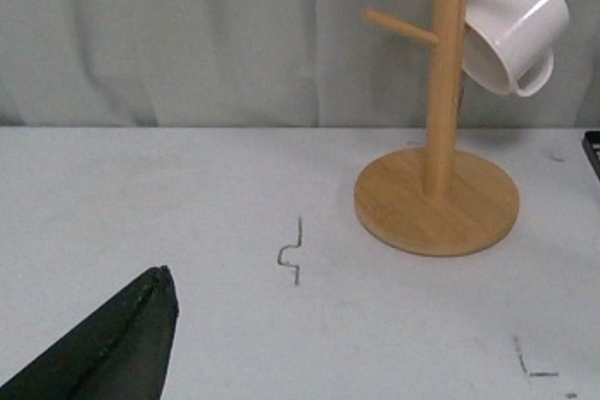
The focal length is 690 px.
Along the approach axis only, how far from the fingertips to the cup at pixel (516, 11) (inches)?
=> About 14.1 in along the axis.
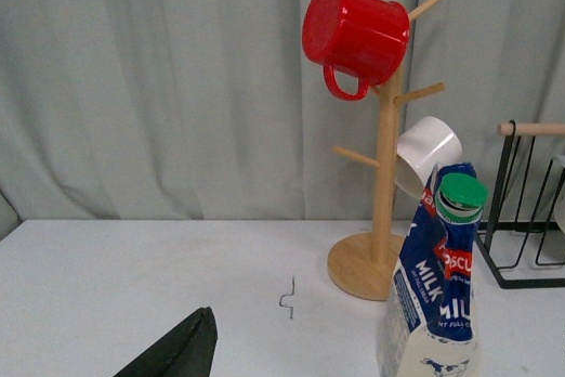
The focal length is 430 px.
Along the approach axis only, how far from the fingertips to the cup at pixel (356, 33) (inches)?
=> About 11.6 in along the axis.
